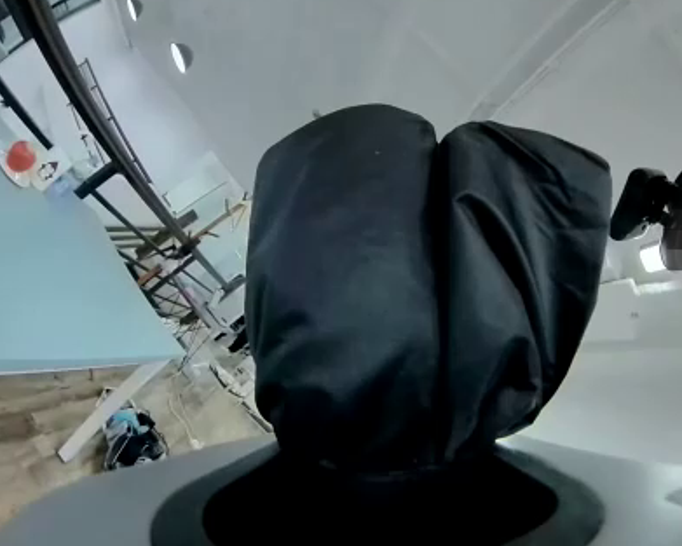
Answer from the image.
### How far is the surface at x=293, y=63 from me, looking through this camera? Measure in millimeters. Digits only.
3529

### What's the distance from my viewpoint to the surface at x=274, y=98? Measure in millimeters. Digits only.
4169

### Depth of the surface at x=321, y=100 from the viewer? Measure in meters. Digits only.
3.710

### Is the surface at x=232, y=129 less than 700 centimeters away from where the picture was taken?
yep

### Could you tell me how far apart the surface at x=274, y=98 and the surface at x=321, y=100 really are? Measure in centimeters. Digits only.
102.8

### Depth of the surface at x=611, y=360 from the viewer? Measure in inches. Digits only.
57.8

